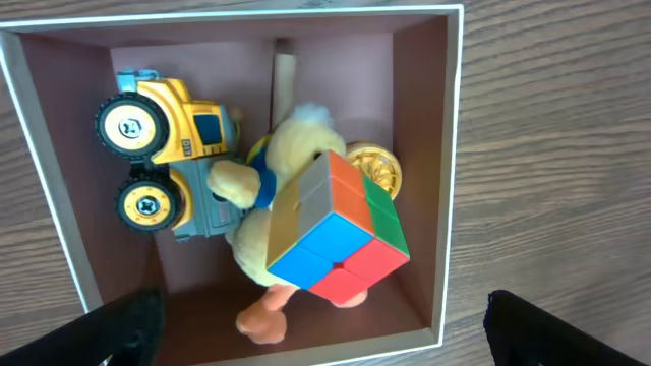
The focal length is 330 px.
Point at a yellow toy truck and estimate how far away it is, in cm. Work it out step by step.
Position in the image: (170, 131)
Edges: (165, 78), (170, 225)
Span in the image = sqrt((170 - 165)^2 + (225 - 78)^2) = 147 px
Physical span ≈ 8.1 cm
Distance from the camera = focal length * physical span / span in the image = 330 * 8.1 / 147 = 18.2 cm
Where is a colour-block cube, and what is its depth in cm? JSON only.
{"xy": [338, 245], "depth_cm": 14.9}
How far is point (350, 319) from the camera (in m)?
0.231
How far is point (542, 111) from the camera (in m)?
0.268
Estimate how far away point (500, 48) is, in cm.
24.7
